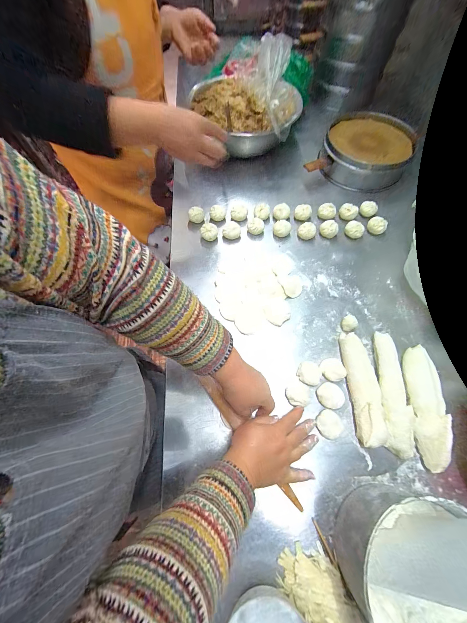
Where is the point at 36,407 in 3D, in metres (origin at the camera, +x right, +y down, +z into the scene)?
(-0.129, 0.063, 0.152)

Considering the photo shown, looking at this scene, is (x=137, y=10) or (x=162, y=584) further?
(x=137, y=10)

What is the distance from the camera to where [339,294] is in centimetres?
51.2

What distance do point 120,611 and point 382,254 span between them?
0.679 meters

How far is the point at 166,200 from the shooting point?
77.7 centimetres

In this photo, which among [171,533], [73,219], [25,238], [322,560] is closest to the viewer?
[25,238]

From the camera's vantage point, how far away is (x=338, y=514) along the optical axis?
351 mm

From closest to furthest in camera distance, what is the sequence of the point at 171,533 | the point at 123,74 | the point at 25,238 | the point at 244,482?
the point at 25,238 → the point at 171,533 → the point at 244,482 → the point at 123,74

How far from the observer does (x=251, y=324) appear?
0.488m

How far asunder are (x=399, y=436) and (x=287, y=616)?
288 millimetres

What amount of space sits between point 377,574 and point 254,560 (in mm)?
164

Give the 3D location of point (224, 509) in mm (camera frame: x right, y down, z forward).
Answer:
(-10, 223, 262)

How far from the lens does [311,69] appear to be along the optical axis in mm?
702

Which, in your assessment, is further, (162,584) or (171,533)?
(171,533)

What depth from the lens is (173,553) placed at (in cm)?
20.9

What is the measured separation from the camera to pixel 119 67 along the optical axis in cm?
42.4

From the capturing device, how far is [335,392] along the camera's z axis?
16.43 inches

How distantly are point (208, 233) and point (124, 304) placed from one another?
1.216 feet

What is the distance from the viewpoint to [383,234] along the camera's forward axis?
0.571 metres

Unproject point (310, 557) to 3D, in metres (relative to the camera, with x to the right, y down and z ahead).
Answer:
(0.109, 0.349, 0.329)

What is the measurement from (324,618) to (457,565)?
182mm

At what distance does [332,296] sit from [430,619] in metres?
0.453
